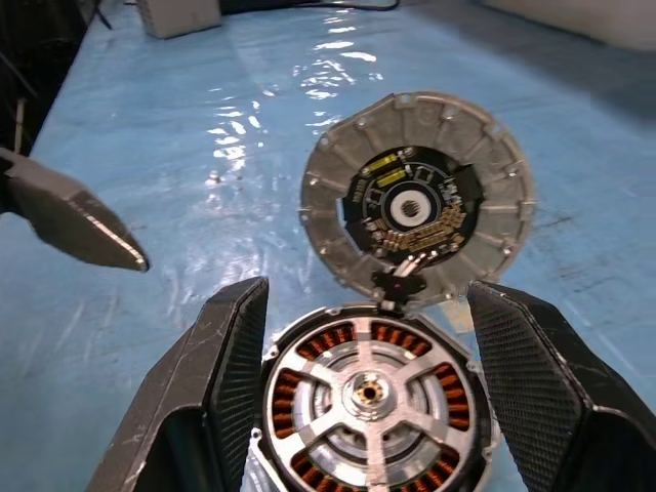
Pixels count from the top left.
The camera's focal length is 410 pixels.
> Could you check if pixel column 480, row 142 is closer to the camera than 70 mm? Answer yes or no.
no
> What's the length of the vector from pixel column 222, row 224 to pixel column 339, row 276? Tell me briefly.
Around 138 mm.
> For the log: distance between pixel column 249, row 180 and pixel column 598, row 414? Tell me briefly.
I'd say 302 mm.
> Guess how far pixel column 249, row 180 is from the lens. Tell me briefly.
It's about 335 mm away.
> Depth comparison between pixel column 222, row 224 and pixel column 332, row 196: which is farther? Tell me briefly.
The farther one is pixel column 222, row 224.
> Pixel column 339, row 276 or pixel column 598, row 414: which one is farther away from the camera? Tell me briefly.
Pixel column 339, row 276 is farther.
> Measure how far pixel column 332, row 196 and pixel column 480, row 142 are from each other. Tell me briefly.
It comes to 60 mm.
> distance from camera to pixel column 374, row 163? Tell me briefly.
I'd say 162 mm.
